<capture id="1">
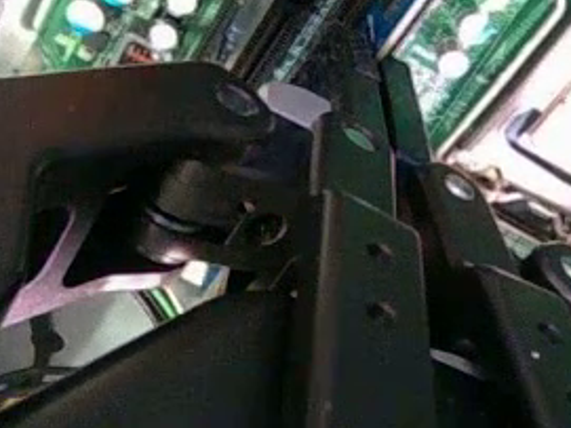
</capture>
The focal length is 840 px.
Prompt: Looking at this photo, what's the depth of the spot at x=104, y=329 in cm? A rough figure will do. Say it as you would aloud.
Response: twenty-five centimetres

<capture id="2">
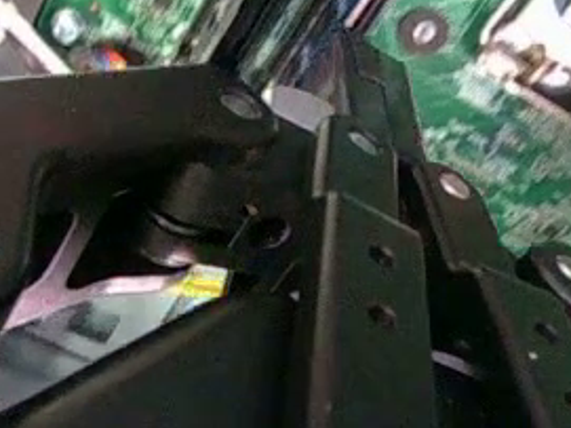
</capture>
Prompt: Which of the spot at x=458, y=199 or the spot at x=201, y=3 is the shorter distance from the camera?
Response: the spot at x=458, y=199

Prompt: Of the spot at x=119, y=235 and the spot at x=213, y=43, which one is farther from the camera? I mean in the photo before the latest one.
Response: the spot at x=213, y=43

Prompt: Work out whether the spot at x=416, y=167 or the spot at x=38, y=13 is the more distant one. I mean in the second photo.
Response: the spot at x=38, y=13

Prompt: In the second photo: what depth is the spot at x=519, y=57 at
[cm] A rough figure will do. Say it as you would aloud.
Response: twenty centimetres

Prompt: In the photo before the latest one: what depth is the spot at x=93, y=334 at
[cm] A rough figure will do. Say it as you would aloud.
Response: twenty-five centimetres

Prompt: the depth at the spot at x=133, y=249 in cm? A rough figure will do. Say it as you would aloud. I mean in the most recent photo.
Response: eleven centimetres

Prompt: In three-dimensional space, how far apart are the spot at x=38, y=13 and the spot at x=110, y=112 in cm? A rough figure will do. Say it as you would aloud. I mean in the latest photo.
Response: eleven centimetres

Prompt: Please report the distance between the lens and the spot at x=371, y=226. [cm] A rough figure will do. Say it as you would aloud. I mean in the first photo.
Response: ten centimetres

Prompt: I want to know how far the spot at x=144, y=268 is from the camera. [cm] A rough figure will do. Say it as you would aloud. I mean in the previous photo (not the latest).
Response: twelve centimetres

